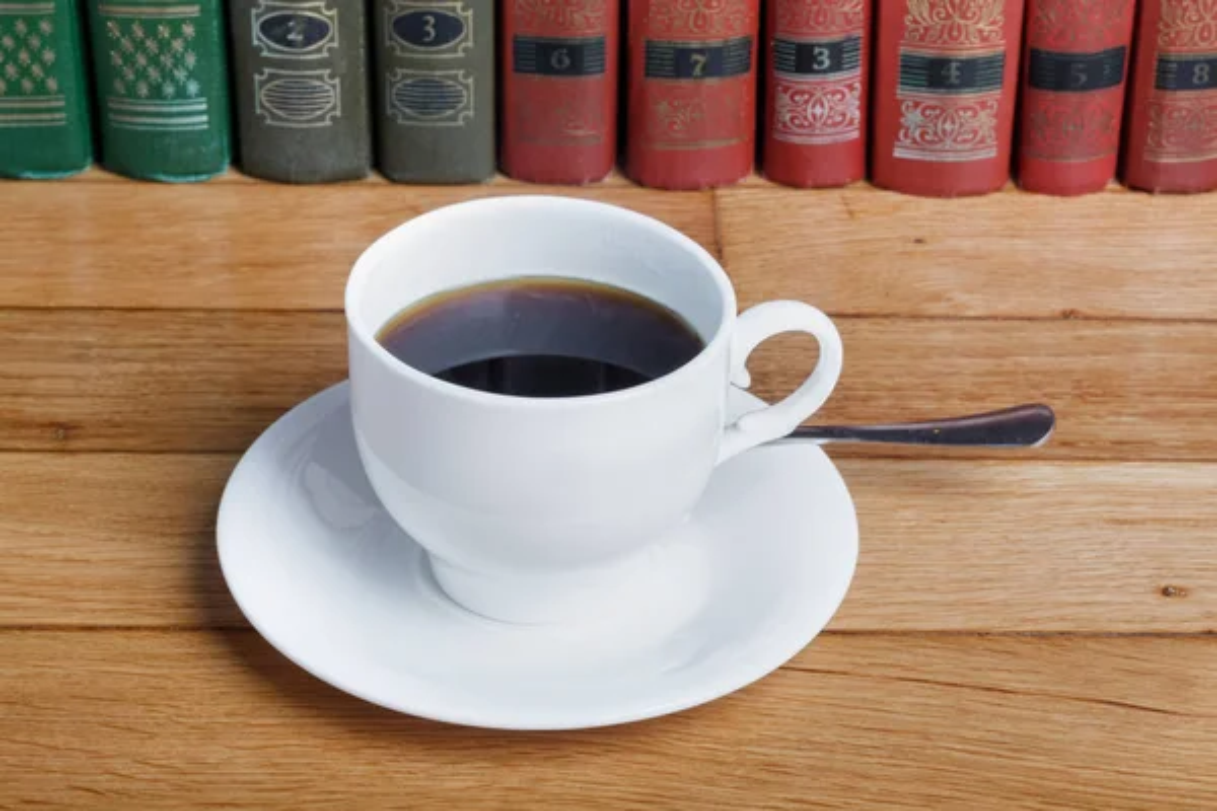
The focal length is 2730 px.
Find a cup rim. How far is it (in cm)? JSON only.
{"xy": [538, 203], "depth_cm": 64.5}
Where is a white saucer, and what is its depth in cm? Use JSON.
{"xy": [510, 670], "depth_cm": 59.5}
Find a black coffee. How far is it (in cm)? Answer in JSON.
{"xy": [540, 339], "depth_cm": 63.5}
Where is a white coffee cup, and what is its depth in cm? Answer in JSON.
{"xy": [556, 455], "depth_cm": 57.7}
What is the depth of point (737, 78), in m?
0.886
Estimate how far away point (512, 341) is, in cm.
63.5
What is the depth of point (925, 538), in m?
0.674
